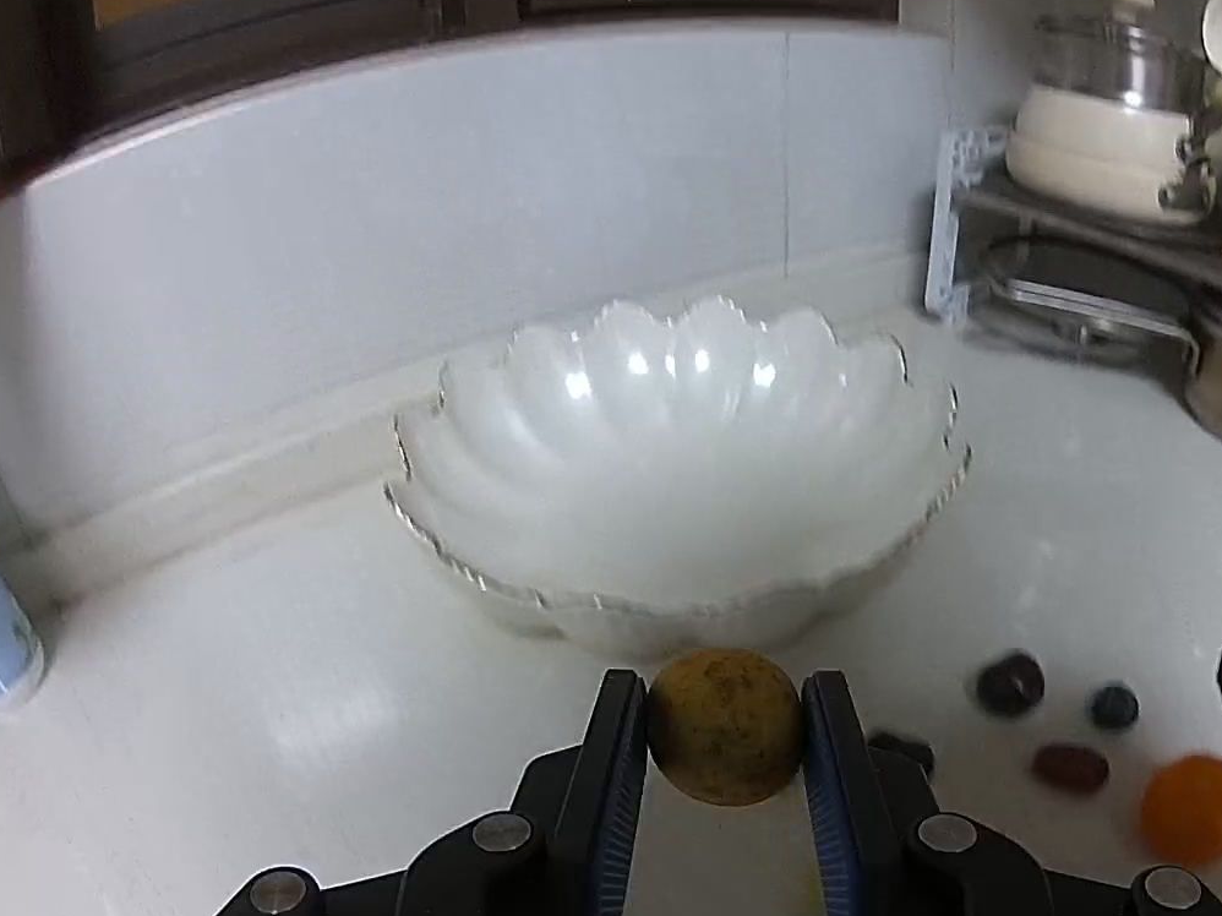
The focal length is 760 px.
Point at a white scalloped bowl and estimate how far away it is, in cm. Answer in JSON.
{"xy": [632, 483], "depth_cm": 42.7}
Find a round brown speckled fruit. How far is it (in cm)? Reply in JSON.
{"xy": [727, 737], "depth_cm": 10.9}
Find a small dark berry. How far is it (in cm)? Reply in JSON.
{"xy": [1013, 682], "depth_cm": 28.5}
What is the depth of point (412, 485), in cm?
33.5
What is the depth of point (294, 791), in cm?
26.2
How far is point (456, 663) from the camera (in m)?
0.32
